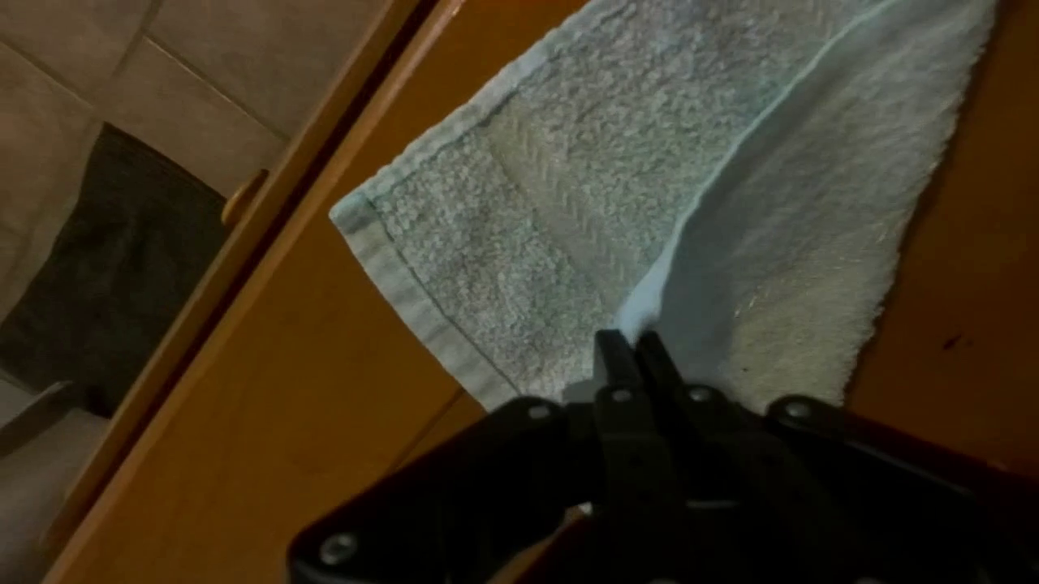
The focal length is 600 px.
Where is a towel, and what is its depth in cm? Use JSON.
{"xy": [674, 186], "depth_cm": 19.7}
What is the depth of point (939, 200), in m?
0.205
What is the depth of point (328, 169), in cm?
20.8
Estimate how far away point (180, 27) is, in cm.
99.8
